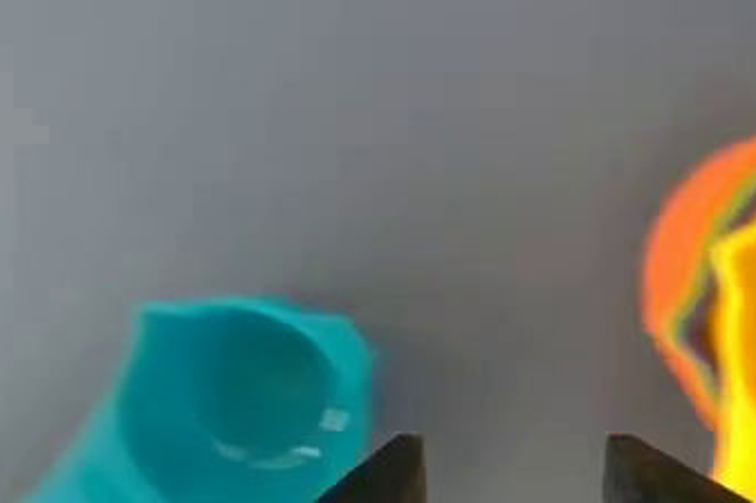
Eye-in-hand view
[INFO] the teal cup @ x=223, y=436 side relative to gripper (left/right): left
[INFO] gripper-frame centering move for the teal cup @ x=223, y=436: left by 7.5 cm, down by 4.1 cm
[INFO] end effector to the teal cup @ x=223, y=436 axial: 8.7 cm
